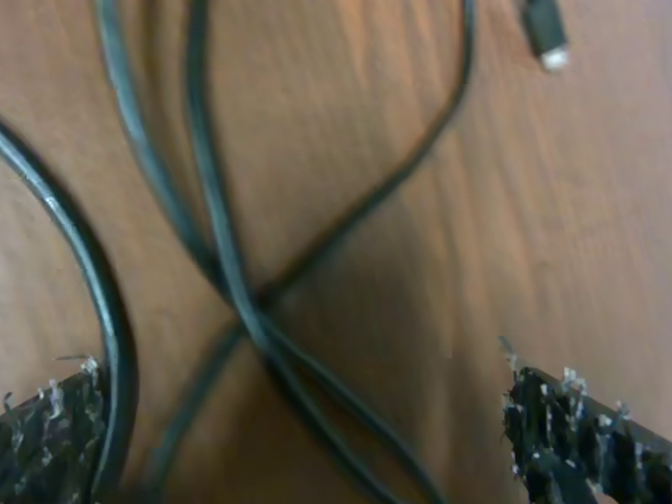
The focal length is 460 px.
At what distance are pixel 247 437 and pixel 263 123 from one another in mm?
82

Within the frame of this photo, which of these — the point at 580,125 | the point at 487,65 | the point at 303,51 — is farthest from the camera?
the point at 580,125

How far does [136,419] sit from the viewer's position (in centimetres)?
9.9

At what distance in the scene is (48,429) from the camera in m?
0.08

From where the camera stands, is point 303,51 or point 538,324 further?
point 538,324

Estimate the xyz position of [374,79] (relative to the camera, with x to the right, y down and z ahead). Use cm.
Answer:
(1.2, -5.4, 14.3)

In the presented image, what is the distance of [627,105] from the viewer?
22.4 centimetres

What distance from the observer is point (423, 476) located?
0.14 m

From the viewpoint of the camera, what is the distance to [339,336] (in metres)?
0.13

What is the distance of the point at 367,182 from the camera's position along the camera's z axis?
139 millimetres

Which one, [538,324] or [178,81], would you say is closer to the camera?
[178,81]

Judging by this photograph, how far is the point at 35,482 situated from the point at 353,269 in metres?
0.09

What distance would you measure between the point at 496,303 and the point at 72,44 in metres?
0.15

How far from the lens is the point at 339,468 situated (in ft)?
0.41

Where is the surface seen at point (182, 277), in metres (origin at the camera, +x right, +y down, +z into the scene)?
(-0.037, 0.006, 0.107)

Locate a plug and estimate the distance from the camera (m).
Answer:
(543, 39), 0.189 m

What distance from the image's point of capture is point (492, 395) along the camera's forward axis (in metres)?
0.16

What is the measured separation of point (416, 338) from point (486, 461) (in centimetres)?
5.2
